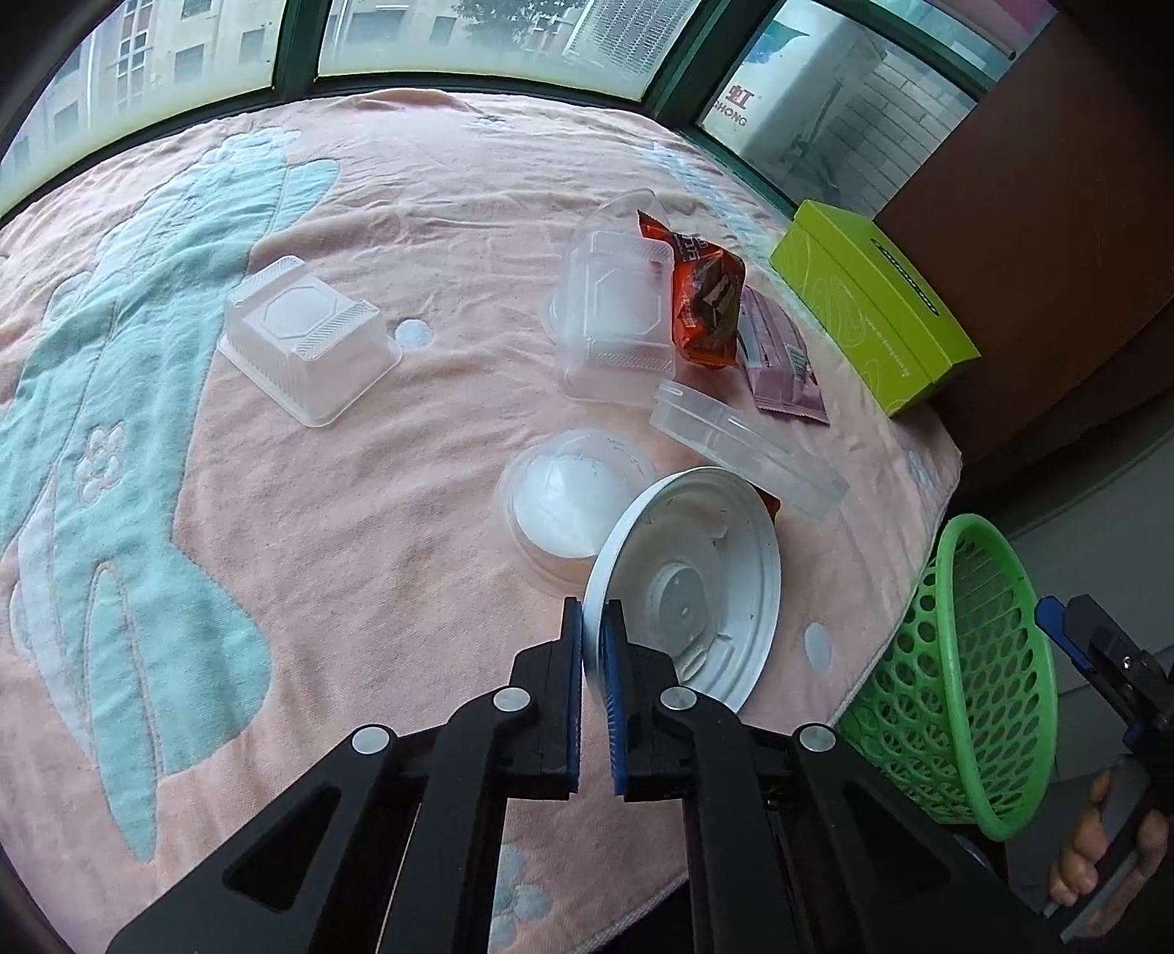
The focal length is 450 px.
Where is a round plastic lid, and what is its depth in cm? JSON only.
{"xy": [564, 492], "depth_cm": 16.2}
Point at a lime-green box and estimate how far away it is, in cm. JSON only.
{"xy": [866, 293], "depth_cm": 31.4}
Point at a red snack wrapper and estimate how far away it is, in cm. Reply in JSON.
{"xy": [706, 273], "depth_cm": 22.0}
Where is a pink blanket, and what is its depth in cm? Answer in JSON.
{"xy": [348, 538], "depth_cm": 14.5}
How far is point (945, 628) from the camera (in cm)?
19.1
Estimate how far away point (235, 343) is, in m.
0.151
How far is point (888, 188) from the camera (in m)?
0.744
